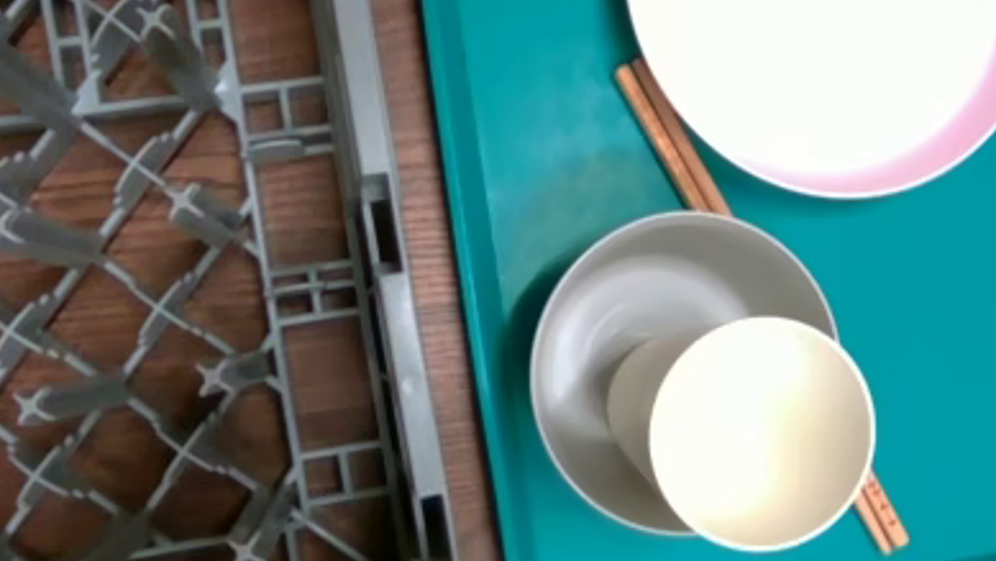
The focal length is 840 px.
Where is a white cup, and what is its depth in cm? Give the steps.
Pixel: (741, 406)
Edges: (635, 465), (871, 408)
Size in the image = sqrt((871 - 635)^2 + (465 - 408)^2) = 243 px
Real size ≈ 8.0 cm
Distance = focal length * real size / size in the image = 840 * 8.0 / 243 = 27.7 cm
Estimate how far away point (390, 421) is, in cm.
32.7
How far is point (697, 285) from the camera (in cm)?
34.5
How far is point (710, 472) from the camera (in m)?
0.268
